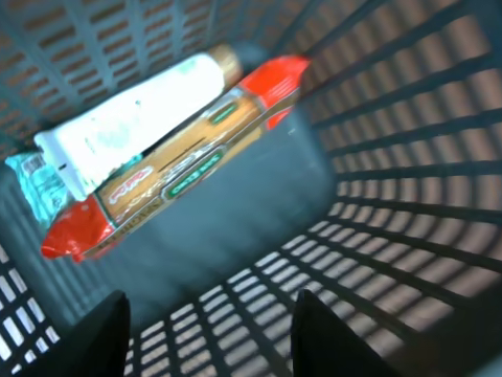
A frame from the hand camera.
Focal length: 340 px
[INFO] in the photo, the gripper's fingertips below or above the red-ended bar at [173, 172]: below
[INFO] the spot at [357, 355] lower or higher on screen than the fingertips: lower
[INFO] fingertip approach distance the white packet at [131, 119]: 25.1 cm
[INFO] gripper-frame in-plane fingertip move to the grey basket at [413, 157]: 17.2 cm right, 2.6 cm down
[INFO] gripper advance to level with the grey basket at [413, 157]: 19.0 cm
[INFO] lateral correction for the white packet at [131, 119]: left
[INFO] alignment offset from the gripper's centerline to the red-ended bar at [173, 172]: 2.9 cm left, 5.2 cm down
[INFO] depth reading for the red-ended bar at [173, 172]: 31.4 cm
